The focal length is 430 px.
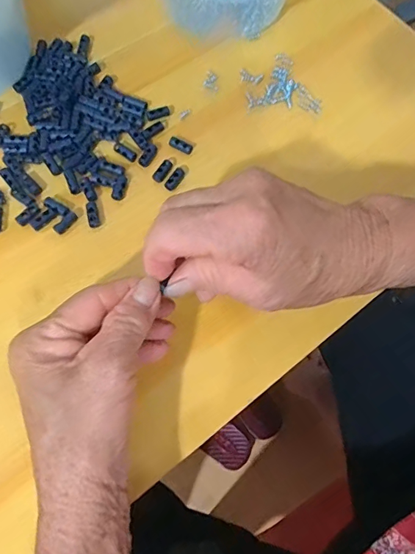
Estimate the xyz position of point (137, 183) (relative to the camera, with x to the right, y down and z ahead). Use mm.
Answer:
(-53, -70, 319)

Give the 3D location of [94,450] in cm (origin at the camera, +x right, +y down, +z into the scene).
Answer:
(-5.1, 7.9, 19.3)

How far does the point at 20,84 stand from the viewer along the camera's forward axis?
33.9cm

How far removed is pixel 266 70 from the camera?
1.178 ft

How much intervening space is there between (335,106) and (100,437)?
310 millimetres

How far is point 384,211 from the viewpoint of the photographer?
22.3cm

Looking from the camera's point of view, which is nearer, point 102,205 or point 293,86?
point 102,205

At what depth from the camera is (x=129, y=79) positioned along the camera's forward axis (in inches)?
13.97

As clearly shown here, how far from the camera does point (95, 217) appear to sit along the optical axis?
0.994 ft

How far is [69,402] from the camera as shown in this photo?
7.78 inches

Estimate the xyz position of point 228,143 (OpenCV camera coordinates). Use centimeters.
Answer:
(1.7, -10.6, 33.7)

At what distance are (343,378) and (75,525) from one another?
0.28 metres

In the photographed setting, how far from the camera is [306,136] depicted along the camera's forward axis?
34.5cm

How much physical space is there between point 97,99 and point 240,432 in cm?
56.4

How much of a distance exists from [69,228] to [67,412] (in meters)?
0.15

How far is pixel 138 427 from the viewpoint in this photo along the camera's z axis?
28.7cm

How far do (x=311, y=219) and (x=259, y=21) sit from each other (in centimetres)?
25.7

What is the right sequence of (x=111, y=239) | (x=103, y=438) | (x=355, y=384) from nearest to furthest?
(x=103, y=438) < (x=111, y=239) < (x=355, y=384)

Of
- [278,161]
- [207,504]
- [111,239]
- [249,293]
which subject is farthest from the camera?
[207,504]

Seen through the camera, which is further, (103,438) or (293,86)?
(293,86)

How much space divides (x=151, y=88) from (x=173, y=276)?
19.5 centimetres

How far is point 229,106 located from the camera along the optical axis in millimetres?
348

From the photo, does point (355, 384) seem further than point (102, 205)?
Yes
